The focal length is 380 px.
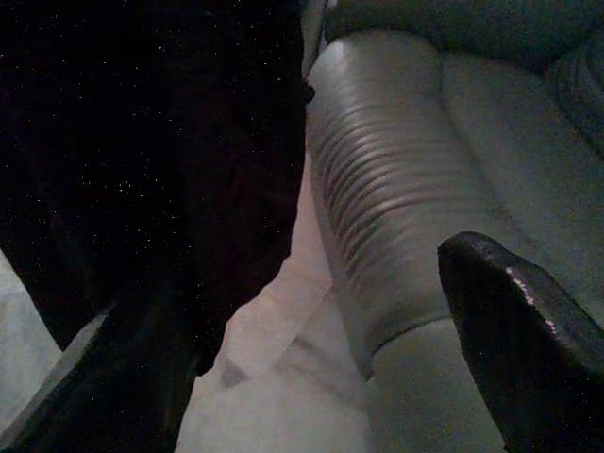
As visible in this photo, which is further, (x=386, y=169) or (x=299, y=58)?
(x=386, y=169)

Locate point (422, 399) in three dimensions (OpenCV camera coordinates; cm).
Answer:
(12.7, 18.3, 39.5)

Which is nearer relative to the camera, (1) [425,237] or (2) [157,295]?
(2) [157,295]

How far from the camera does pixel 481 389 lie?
3.16 inches

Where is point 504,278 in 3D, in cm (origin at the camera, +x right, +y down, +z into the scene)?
(3.9, 1.0, 7.2)

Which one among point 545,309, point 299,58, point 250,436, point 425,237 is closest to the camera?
point 545,309

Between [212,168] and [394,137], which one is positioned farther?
[394,137]

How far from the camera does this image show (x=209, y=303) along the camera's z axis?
0.085 m

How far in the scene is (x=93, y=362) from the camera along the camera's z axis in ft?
0.200

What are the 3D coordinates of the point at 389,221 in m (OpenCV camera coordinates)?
(0.113, -0.003, 0.484)

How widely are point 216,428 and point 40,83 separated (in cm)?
71.8

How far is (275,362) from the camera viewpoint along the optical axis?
2.458 feet

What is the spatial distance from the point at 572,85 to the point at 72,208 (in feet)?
2.957

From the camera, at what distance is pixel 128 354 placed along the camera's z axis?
63 mm

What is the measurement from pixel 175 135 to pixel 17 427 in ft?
0.173

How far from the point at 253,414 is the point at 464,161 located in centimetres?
56.4

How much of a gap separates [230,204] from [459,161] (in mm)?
554

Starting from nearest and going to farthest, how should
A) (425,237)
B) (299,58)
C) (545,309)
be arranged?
(545,309) < (299,58) < (425,237)

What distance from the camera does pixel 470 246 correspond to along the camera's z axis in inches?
3.33

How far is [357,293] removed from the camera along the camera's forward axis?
0.507 metres

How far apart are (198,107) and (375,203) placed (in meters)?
0.446

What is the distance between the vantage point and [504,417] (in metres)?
0.071

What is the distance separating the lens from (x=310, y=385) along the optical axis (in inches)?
28.94
